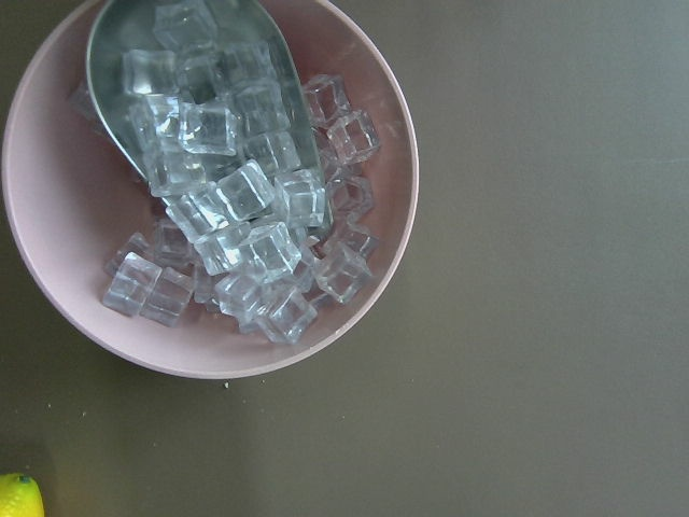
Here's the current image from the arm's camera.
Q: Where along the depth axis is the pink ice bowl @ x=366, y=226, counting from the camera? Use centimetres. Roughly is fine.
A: 29
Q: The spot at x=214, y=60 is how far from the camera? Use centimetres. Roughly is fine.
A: 25
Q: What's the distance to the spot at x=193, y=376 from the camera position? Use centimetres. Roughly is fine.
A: 25
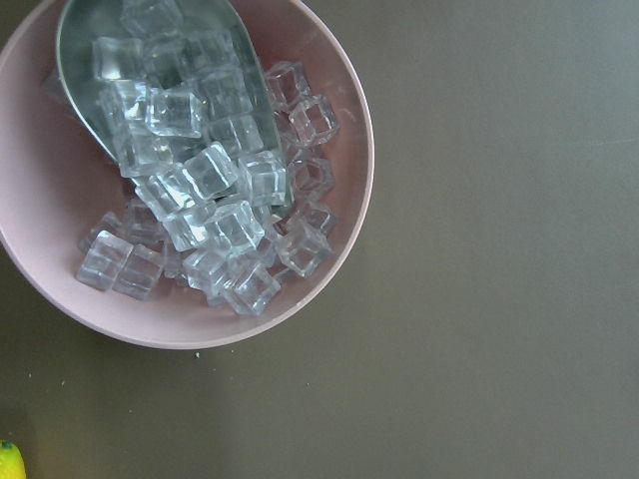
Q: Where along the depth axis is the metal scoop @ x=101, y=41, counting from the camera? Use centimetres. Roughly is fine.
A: 23
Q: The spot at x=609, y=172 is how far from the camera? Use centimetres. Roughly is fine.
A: 35
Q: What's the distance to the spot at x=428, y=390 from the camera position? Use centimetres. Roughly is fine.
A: 35
